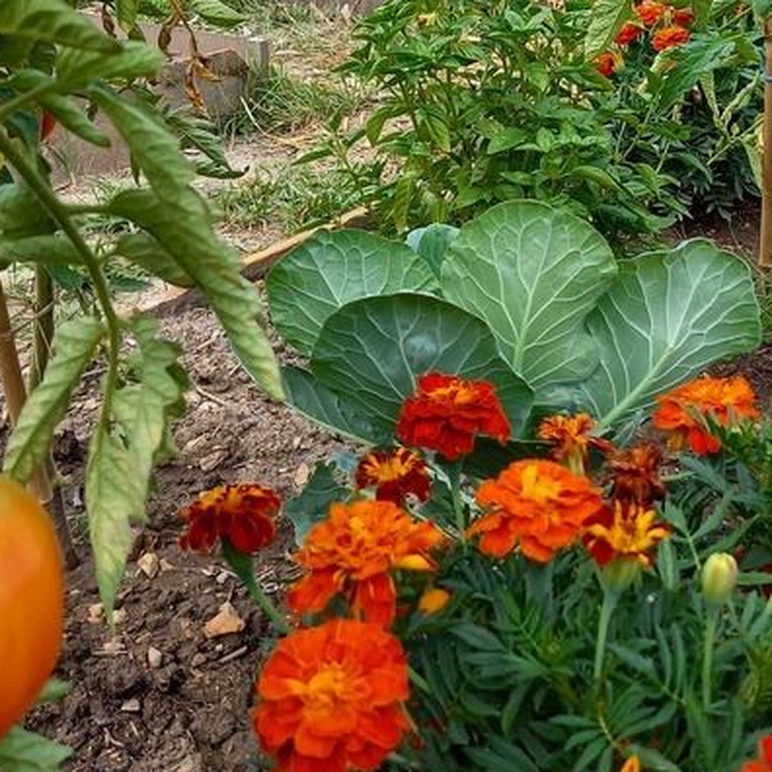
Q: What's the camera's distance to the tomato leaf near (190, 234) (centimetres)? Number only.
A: 49
